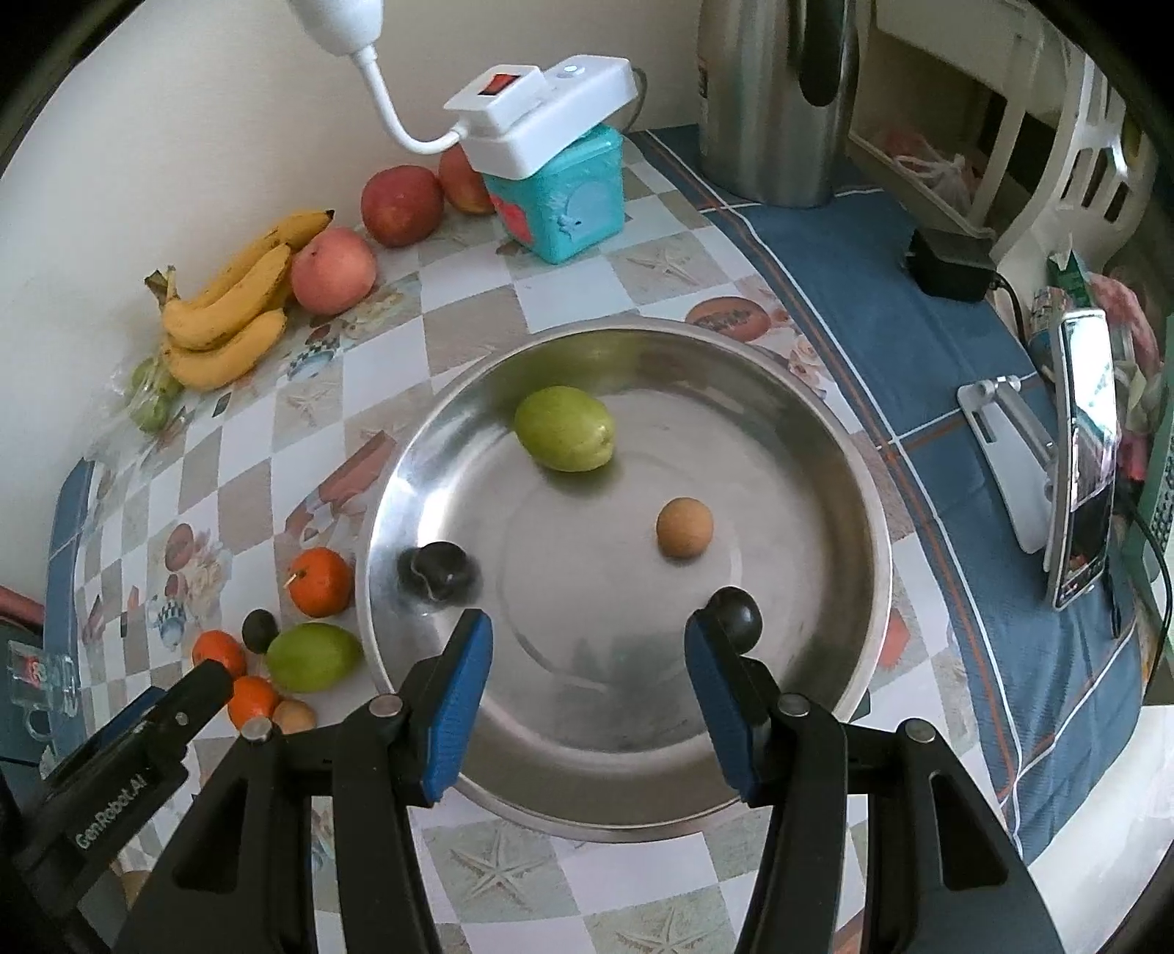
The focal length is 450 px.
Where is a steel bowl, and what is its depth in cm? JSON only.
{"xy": [588, 743], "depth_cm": 18.2}
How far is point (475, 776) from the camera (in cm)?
15.7
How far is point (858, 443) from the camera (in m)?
0.21
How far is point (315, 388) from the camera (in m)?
0.28
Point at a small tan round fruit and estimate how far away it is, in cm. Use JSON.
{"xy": [687, 521], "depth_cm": 18.8}
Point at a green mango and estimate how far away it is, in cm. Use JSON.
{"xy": [307, 657], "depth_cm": 18.4}
